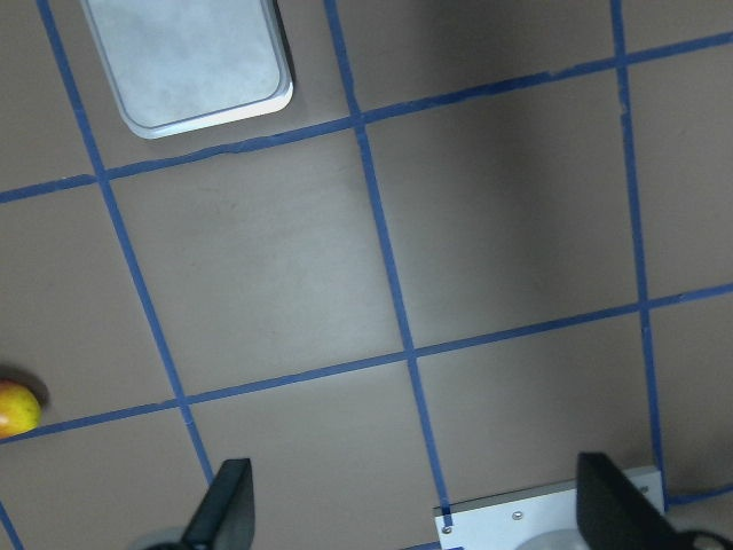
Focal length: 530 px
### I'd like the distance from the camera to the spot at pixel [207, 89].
approximately 0.436 m

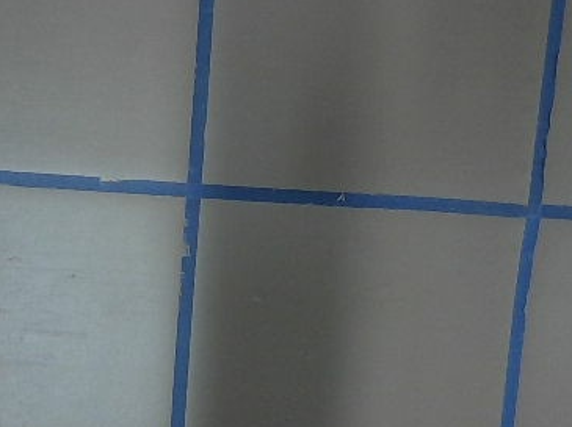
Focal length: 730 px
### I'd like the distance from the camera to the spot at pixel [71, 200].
approximately 0.486 m

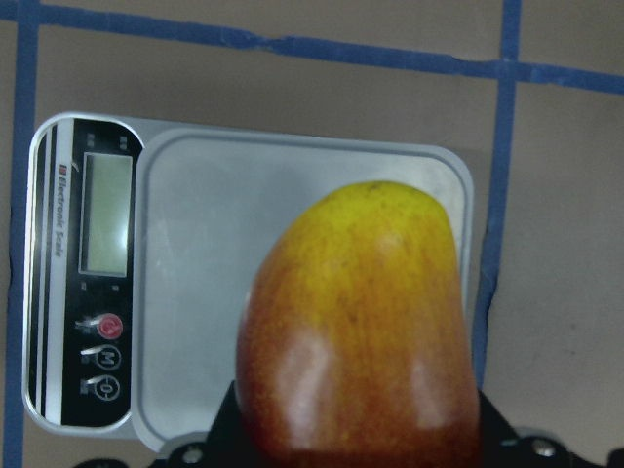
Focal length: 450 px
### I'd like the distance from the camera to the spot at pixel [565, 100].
approximately 0.241 m

